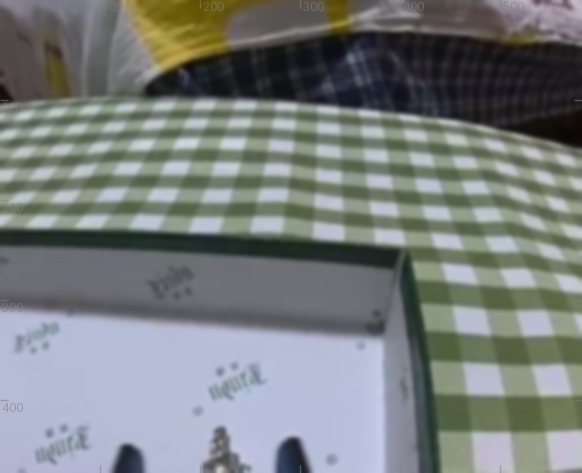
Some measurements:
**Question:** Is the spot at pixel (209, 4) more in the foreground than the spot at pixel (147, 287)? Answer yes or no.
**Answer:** No

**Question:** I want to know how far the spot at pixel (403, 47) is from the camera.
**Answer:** 20.6 inches

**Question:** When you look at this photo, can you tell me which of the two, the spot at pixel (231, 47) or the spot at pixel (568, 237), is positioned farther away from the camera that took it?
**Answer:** The spot at pixel (231, 47)

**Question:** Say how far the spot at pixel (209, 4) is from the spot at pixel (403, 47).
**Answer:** 8.9 inches

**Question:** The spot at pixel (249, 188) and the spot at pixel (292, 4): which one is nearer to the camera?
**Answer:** The spot at pixel (249, 188)

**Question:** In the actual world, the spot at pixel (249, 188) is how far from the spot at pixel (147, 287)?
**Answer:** 4.4 inches

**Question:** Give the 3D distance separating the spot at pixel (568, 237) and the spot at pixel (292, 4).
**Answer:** 12.3 inches

